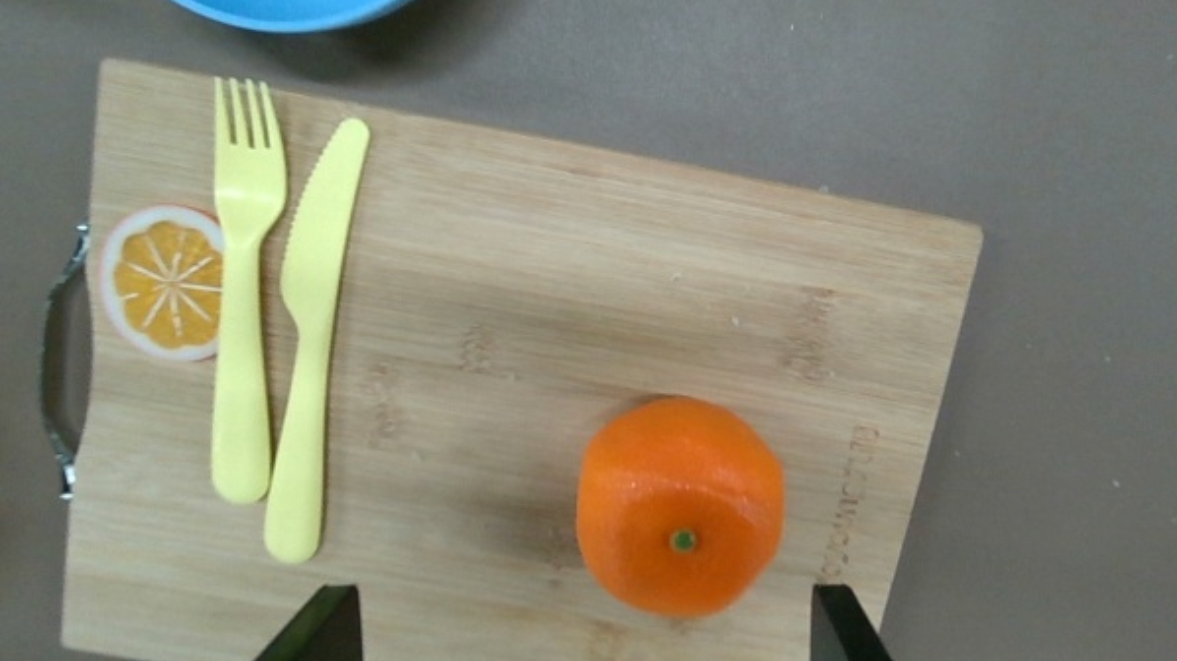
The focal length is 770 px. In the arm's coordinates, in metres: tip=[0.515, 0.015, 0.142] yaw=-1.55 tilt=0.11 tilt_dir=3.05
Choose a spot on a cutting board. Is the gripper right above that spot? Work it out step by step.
Cutting board: at (540, 284)
Going straight down, the gripper lands at: (609, 434)
Error right in the image ~ -0.026 m
Error up in the image ~ 0.049 m
Image right, in the arm's axes = (cos(yaw), sin(yaw)) = (cos(-1.55), sin(-1.55)) = (0.021, -1.000)
Image up, in the arm's axes = (-sin(yaw), cos(yaw)) = (1.000, 0.021)
Move = error right * image right + error up * image up = -0.026 * (0.021, -1.000) + 0.049 * (1.000, 0.021) = (0.048, 0.027) m
Target = tip + move = (0.515, 0.015) + (0.048, 0.027) = (0.563, 0.042) m
Length of the move = sqrt(0.048**2 + 0.027**2) = 0.055 m
Lined up (within 0.02 m)? 0.055 >= 0.02, so no
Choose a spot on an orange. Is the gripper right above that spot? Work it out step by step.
Orange: at (680, 486)
Going straight down, the gripper lands at: (609, 434)
Error right in the image ~ 0.024 m
Error up in the image ~ -0.009 m
Image right, in the arm's axes = (cos(yaw), sin(yaw)) = (cos(-1.55), sin(-1.55)) = (0.021, -1.000)
Image up, in the arm's axes = (-sin(yaw), cos(yaw)) = (1.000, 0.021)
Move = error right * image right + error up * image up = 0.024 * (0.021, -1.000) + (-0.009) * (1.000, 0.021) = (-0.008, -0.024) m
Target = tip + move = (0.515, 0.015) + (-0.008, -0.024) = (0.507, -0.009) m
Length of the move = sqrt((-0.008)**2 + (-0.024)**2) = 0.025 m
Lined up (within 0.02 m)? 0.025 >= 0.02, so no
